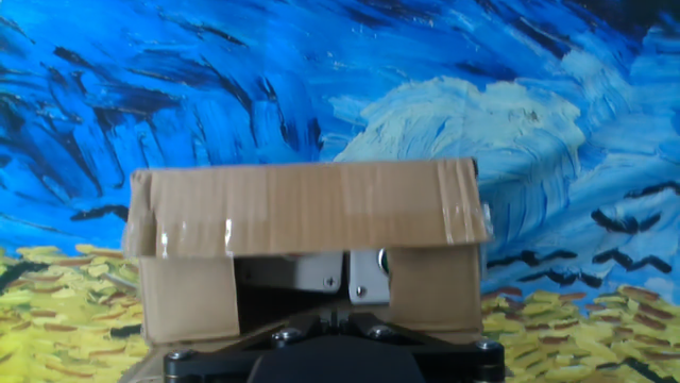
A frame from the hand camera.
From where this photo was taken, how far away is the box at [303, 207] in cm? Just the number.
28.5

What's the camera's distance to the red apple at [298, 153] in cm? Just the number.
Not found

